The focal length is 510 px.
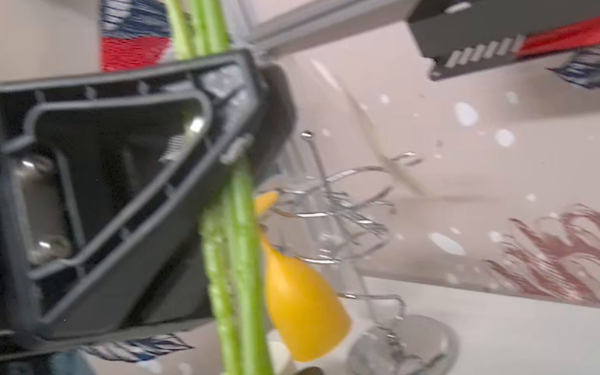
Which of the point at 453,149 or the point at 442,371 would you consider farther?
the point at 453,149

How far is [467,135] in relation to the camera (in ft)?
2.33

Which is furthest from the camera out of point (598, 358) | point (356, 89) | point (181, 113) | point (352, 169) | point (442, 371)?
point (352, 169)

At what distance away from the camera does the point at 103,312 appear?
5.32 inches

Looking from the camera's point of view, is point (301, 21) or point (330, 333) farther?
point (301, 21)

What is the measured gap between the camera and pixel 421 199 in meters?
0.81

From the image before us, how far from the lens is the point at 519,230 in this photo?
701 mm

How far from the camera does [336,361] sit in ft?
2.33

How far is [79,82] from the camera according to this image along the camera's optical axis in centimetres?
14.0

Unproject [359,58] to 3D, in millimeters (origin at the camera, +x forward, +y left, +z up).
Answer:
(794, -92, 172)

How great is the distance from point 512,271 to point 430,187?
0.567 feet

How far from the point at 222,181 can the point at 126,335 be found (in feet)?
0.19

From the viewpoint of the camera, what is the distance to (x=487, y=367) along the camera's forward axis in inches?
22.87

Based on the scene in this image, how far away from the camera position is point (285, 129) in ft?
0.41

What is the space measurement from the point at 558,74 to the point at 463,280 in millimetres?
336

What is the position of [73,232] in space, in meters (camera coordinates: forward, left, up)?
(0.142, 0.061, -0.012)

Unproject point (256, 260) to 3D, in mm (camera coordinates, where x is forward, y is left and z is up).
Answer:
(122, 10, -17)

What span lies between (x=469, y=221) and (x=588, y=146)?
0.20 metres

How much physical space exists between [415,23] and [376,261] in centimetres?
51.6

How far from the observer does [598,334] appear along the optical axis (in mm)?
559

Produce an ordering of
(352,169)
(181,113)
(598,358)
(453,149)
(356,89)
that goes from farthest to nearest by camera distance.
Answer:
(352,169), (356,89), (453,149), (598,358), (181,113)

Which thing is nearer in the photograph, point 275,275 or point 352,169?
point 275,275

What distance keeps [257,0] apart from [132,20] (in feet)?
0.66
